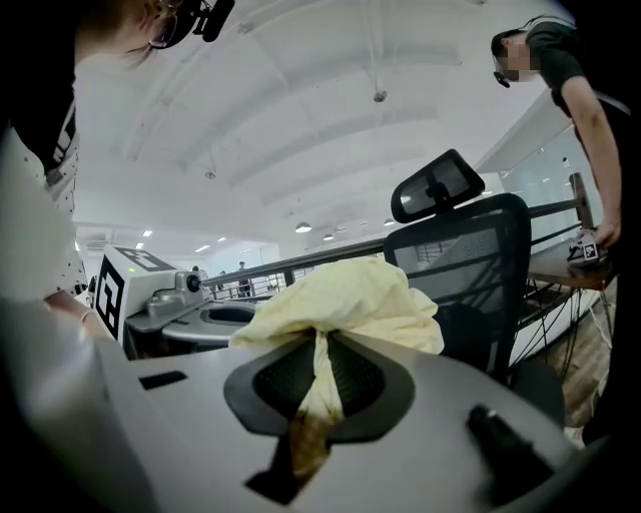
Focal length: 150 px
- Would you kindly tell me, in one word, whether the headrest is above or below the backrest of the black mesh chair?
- Above
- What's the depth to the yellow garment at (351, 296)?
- The depth is 0.3 ft.
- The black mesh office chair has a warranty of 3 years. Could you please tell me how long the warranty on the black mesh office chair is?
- The warranty on the black mesh office chair is 3 years.
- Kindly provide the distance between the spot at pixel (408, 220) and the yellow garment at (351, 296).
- 1.9 ft
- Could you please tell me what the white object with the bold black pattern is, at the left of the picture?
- It looks like a white box-shaped object with black-and-white square markers on its faces.
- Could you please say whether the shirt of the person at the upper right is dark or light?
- The person at the upper right is wearing a dark shirt.
